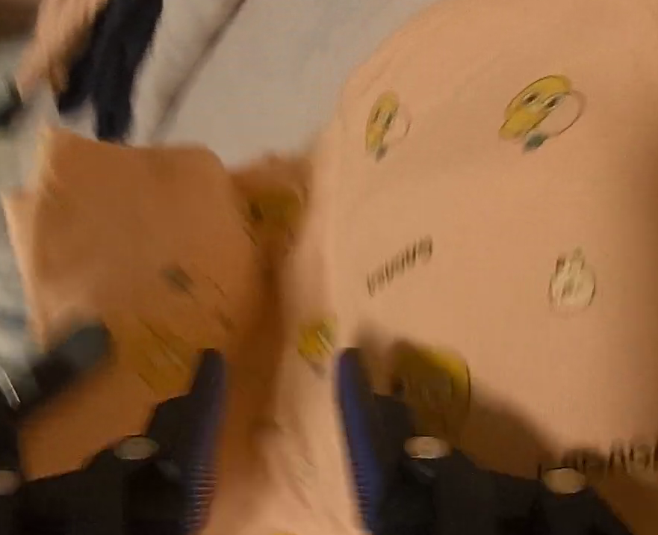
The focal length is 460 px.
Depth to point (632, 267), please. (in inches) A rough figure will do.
3 inches

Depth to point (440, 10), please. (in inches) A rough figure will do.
6 inches

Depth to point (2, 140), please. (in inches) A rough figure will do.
37 inches

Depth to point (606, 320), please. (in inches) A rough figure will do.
3 inches

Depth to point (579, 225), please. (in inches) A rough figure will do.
3 inches

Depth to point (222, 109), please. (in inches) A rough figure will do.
14 inches

